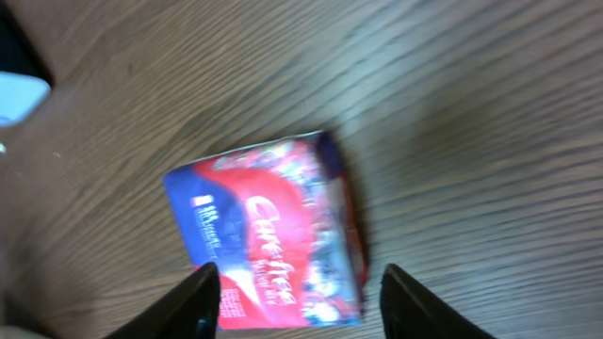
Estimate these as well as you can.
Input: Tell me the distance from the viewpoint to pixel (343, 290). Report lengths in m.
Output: It's 0.183 m away.
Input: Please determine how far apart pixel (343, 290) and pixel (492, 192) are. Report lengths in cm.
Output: 11.6 cm
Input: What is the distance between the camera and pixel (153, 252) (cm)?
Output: 31.3 cm from the camera.
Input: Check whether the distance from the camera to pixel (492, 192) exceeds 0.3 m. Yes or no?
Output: No.
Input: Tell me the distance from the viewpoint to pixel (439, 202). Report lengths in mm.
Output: Its depth is about 211 mm.
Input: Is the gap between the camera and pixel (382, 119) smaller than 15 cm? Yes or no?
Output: No.
